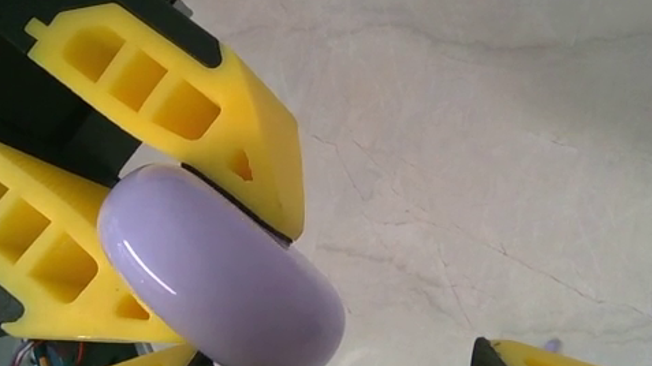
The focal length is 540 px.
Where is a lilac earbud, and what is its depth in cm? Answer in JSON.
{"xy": [235, 291], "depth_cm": 8.4}
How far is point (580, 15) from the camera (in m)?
0.376
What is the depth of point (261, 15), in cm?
56.5
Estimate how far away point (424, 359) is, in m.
0.337
